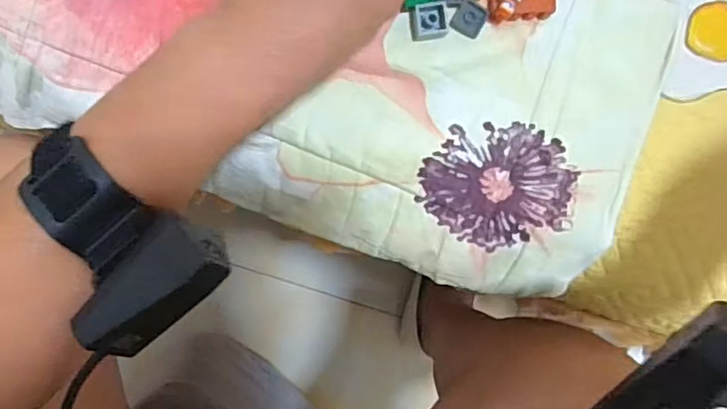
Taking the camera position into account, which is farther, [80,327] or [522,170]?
[522,170]

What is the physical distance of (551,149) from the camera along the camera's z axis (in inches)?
13.27

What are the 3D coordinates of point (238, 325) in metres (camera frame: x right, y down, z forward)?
(-0.170, 0.165, 0.763)

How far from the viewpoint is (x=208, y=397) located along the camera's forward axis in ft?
1.712

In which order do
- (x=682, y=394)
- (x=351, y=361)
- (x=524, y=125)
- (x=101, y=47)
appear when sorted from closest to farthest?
(x=682, y=394), (x=101, y=47), (x=524, y=125), (x=351, y=361)

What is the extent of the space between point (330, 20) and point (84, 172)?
0.392 feet

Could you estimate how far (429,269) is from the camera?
352 millimetres

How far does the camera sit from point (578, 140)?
33.8 cm

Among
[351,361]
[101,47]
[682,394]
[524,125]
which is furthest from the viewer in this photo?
[351,361]

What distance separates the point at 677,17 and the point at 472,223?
0.152 meters

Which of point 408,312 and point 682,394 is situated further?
point 408,312

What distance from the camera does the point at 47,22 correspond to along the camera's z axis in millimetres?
290

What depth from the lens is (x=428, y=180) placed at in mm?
332

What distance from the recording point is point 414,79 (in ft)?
1.067

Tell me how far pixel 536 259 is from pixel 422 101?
110mm

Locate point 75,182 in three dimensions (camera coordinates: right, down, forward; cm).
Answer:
(-11.9, -0.9, 22.3)

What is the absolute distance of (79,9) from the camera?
293 millimetres

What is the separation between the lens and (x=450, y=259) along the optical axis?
344 millimetres

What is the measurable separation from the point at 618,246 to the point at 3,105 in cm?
36.0

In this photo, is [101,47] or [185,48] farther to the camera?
[101,47]

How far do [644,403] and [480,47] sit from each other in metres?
0.191

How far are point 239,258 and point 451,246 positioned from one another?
1.575ft

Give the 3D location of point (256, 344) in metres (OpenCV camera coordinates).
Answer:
(-0.147, 0.192, 0.767)
